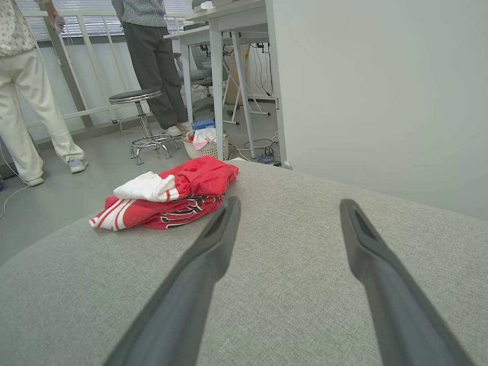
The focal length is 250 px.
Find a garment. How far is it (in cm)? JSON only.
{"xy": [149, 47], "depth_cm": 194.0}
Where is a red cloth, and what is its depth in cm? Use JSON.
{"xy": [203, 176], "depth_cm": 34.4}
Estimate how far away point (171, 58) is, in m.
2.11
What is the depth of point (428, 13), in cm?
45.0
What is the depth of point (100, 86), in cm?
251.8
